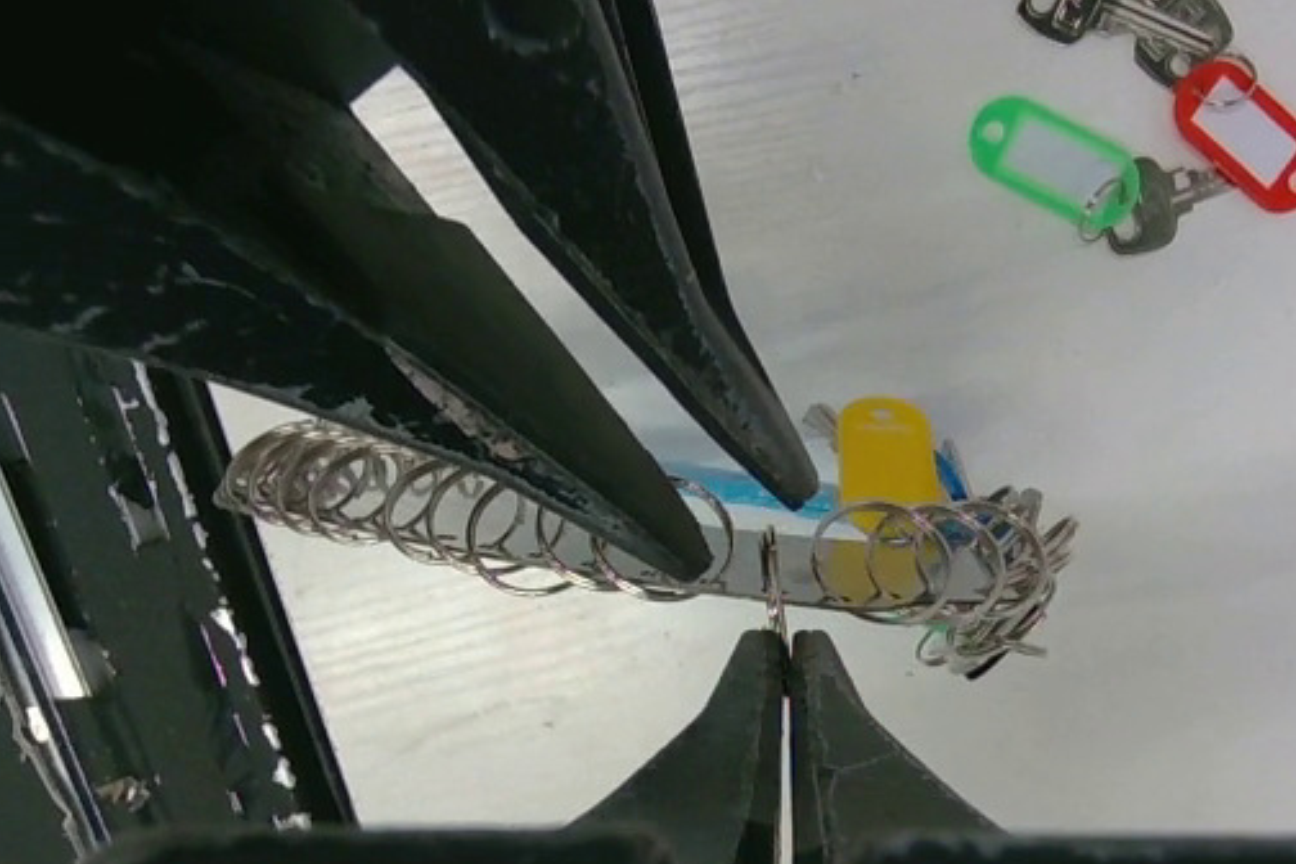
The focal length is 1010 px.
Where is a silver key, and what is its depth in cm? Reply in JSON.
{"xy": [1176, 191], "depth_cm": 27.1}
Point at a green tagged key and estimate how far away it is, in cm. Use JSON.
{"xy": [1027, 147], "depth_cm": 26.7}
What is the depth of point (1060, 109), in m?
0.266
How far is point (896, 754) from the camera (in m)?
0.096
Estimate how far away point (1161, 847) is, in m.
0.034
